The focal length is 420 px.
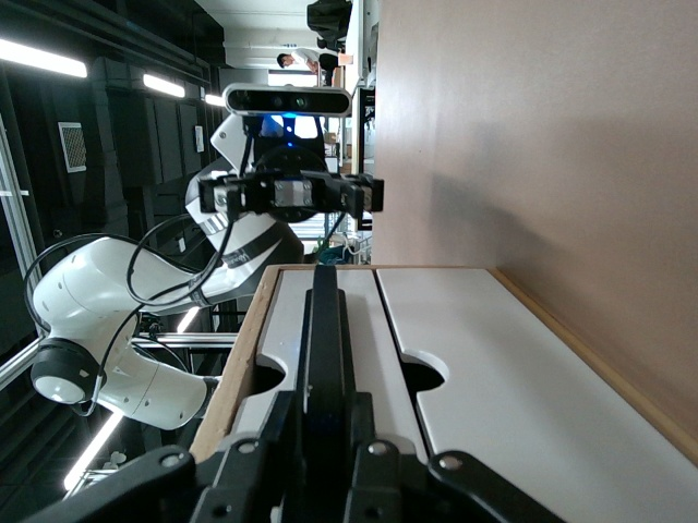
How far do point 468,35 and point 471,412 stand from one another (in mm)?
469

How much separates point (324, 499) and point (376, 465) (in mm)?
34

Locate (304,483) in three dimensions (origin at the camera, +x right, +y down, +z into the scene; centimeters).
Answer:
(-1.5, 7.1, 13.5)

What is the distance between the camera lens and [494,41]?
16.67 inches

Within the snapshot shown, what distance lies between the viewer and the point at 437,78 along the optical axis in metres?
0.625

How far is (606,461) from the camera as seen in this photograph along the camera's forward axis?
0.161m

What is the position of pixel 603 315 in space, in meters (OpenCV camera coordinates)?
(0.158, 0.033, 0.263)

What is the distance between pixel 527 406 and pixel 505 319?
0.088 m

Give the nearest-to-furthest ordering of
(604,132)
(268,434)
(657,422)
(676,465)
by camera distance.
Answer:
(268,434)
(676,465)
(657,422)
(604,132)

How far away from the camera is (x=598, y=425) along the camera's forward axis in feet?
0.591

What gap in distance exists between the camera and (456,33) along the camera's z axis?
541mm

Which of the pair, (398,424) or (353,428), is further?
(398,424)

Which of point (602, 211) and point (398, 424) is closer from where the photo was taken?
point (398, 424)

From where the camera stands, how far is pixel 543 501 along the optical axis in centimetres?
14.3

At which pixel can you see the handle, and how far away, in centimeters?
[266,379], 22.5 centimeters

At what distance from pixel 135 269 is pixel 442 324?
1.347ft

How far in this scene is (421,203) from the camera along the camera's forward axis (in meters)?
0.737

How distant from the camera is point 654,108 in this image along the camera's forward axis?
22.2 centimetres
